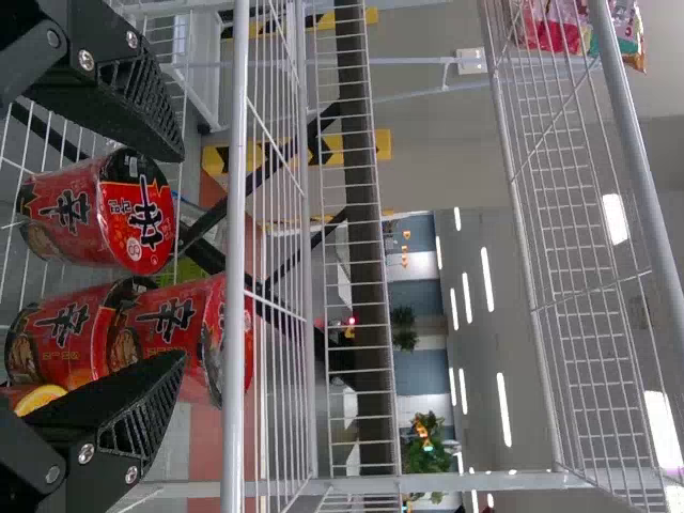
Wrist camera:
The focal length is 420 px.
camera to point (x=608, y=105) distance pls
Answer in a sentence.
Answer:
The distance from the camera to point (x=608, y=105) is 1.62 metres.
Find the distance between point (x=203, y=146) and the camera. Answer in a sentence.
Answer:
Looking through the camera, point (x=203, y=146) is about 1.80 metres away.
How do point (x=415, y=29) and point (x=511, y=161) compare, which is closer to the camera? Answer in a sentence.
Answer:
Between point (x=415, y=29) and point (x=511, y=161), the one that comes first in depth is point (x=511, y=161).
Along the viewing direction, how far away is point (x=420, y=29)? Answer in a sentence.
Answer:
Point (x=420, y=29) sits 1.81 metres from the camera.
